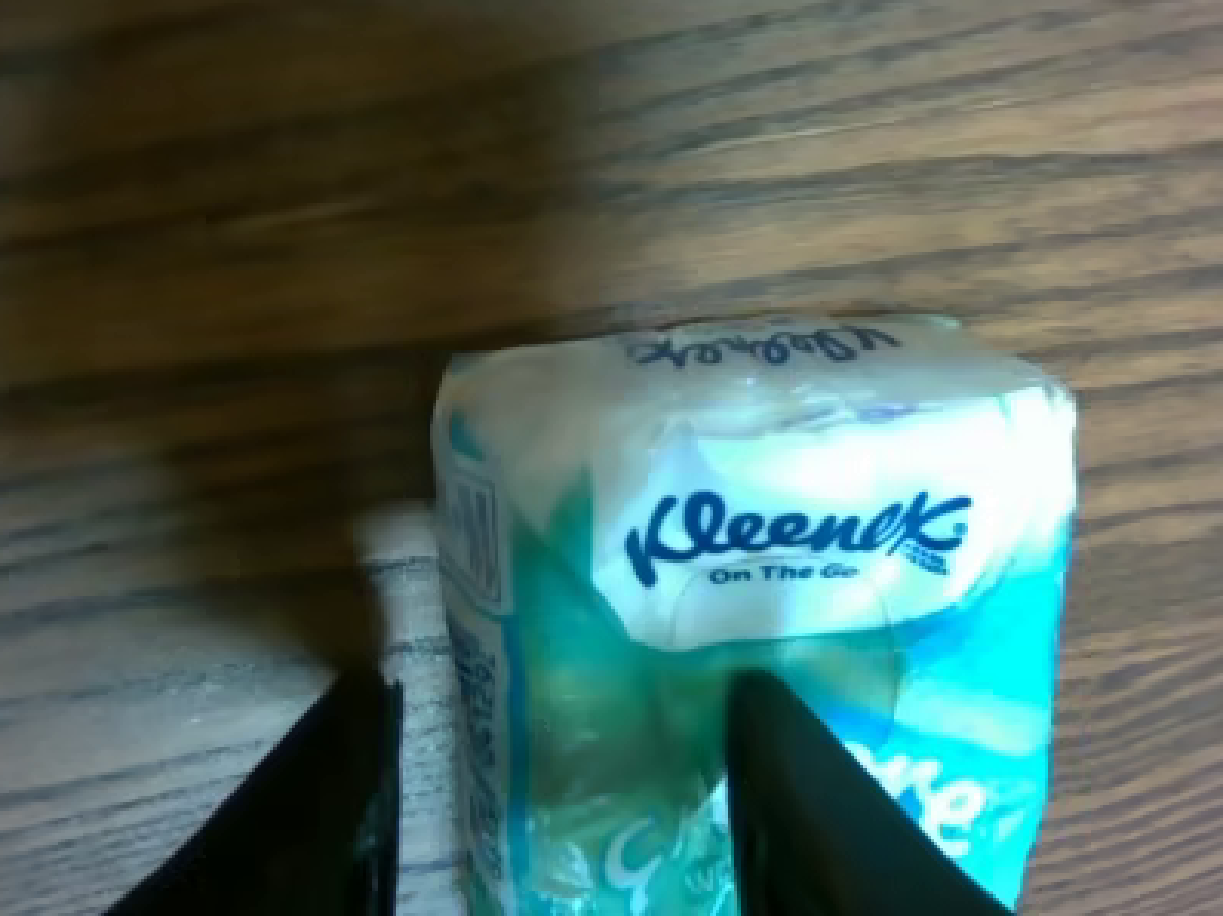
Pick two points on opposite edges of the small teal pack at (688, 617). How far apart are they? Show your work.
True size ≈ 5.4 cm
Edges: (449, 625), (1060, 606)
Size in pixels = √((1060 - 449)² + (625 - 606)²) = 611 px
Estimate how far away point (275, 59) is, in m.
0.08
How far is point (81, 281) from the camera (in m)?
0.08
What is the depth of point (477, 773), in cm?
8.8
